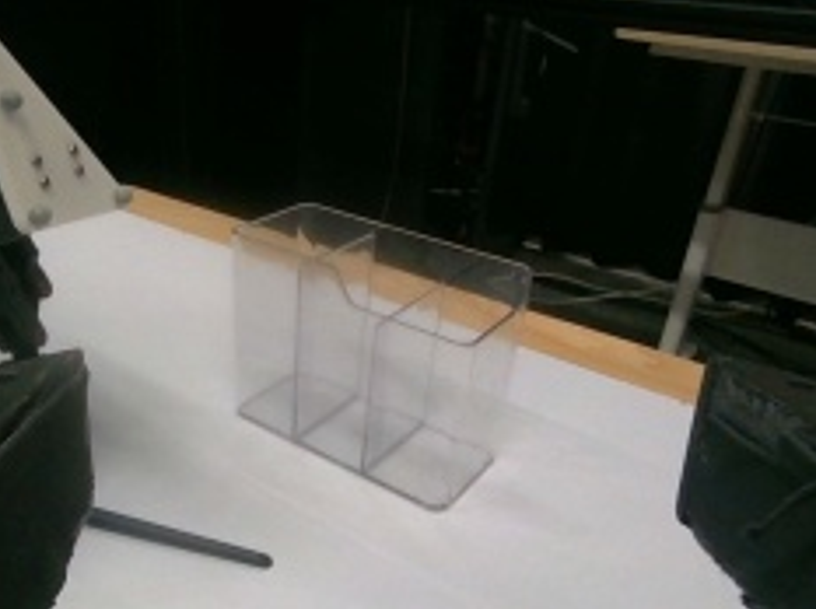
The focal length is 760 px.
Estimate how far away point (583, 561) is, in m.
0.32
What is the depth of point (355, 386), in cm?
34.3
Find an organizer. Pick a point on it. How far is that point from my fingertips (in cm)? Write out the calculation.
Where the fingertips would meet: pixel (370, 404), depth ≈ 11.2 cm
Organizer: pixel (344, 379), depth ≈ 34.5 cm
Forward = object depth − fingertip depth = 34.5 − 11.2 = 23.3 cm
Right of the fingertips ≈ 0.7 cm
Down from the fingertips ≈ 0.3 cm
Straight-line distance = √(forward² + right² + down²) = √(23.3² + 0.7² + 0.3²) = 23.3 cm
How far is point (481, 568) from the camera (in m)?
0.31
